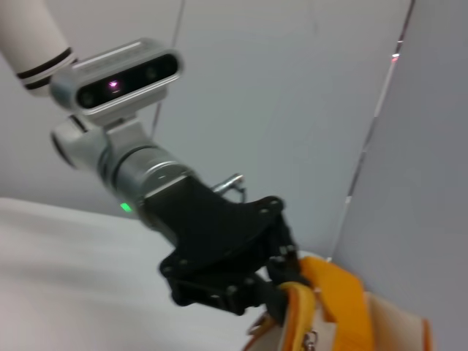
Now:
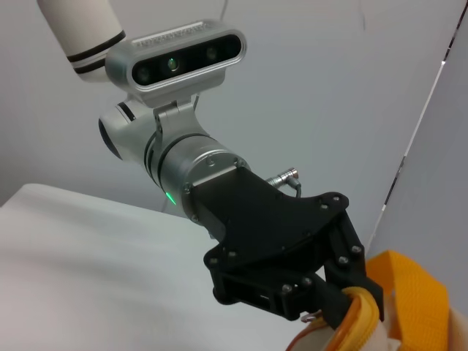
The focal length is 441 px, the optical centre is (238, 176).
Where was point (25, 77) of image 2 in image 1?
out of view
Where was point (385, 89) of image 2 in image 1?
[340, 86]
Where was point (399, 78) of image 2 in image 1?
[352, 75]
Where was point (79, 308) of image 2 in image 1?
[43, 316]
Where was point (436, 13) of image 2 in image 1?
[384, 11]
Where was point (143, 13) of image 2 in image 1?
[97, 19]
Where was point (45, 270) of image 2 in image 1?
[8, 281]
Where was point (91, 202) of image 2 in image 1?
[53, 211]
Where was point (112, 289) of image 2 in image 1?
[77, 296]
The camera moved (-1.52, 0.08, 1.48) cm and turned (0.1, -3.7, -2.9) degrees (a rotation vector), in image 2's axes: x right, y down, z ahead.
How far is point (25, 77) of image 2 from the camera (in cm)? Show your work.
Match in image 1: out of view, so can't triangulate
Depth by eye ≈ 73.3 cm
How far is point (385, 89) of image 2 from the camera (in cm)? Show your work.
Match in image 1: (340, 86)
Lens distortion: small
Without the rotation = (340, 86) rotated by (-0.1, 3.7, 2.9) degrees = (375, 91)
Disparity in x = 375 - 385 = -10 px
Pixels from centre = 375 - 238 = 137 px
Depth = (focal length * move right - pixels from centre * move ahead) / disparity = (441 * (-1.52) - 137 * 1.48) / (-10) = (-670.32 - 202.76) / (-10) = -873.08 / (-10) = 87.3 cm
